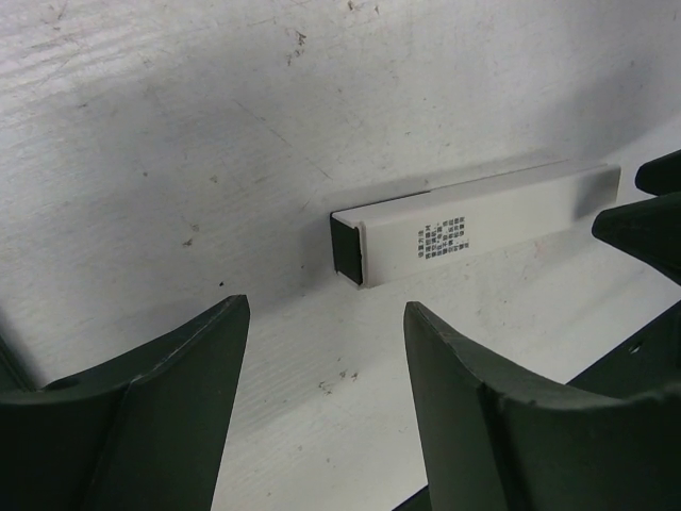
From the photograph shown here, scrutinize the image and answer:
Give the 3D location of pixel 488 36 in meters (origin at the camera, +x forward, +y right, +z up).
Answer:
(0.184, 0.067, 0.099)

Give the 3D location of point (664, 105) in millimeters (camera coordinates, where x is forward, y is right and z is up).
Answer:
(254, 200, 95)

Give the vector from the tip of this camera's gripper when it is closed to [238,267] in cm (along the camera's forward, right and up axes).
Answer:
(1.8, -3.5, 1.4)

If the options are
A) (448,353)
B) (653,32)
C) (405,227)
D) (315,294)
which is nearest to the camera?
(448,353)

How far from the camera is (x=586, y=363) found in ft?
1.020

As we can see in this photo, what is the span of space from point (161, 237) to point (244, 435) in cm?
10.2

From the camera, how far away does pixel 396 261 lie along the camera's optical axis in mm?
170

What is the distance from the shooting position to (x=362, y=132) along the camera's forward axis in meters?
0.172

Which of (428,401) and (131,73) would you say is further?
(131,73)

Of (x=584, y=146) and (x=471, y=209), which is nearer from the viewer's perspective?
(x=471, y=209)

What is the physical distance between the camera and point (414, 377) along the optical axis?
0.129m

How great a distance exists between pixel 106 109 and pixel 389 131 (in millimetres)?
106

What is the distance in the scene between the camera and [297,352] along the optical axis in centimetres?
19.3

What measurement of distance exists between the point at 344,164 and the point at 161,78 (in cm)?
7.4

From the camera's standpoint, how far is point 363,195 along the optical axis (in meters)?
0.182

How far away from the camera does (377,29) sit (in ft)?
0.530

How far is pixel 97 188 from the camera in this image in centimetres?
13.7

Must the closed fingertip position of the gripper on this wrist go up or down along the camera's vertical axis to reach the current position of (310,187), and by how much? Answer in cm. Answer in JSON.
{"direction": "up", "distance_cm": 4.6}

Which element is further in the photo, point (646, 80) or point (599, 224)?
point (646, 80)

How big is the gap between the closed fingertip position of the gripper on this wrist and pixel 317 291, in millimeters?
38

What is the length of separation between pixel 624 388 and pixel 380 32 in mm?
354

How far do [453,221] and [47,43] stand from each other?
152 mm

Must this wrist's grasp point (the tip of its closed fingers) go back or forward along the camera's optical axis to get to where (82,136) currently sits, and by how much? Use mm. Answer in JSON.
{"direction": "back", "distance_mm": 18}

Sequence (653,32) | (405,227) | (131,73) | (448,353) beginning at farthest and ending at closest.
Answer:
(653,32), (405,227), (131,73), (448,353)

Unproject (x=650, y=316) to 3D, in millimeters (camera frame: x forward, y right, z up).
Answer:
(332, 251, -45)

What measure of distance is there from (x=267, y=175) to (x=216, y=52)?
0.045m

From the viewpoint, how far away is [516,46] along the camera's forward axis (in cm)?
19.2
